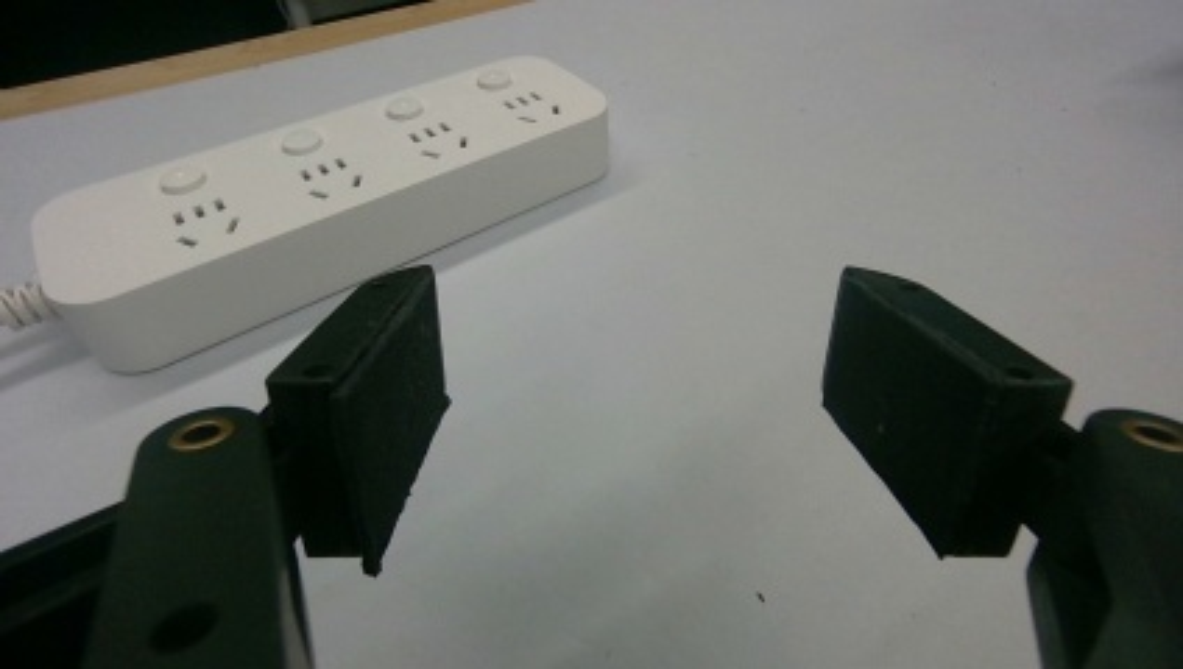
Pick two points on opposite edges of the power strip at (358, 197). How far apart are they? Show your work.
Physical size ≈ 19.2 cm
Endpoints: (50, 301), (606, 115)
Size in pixels = √((606 − 50)² + (301 − 115)²) = 586 px
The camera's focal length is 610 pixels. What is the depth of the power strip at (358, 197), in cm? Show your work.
Depth = focal length × physical size ÷ size in pixels = 610 × 19.2 ÷ 586 = 20.0 cm
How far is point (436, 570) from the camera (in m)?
0.149
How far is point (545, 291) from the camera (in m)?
0.219
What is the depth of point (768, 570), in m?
0.148
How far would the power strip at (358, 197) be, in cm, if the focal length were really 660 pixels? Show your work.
Depth = focal length × physical size ÷ size in pixels = 660 × 19.2 ÷ 586 = 21.6 cm
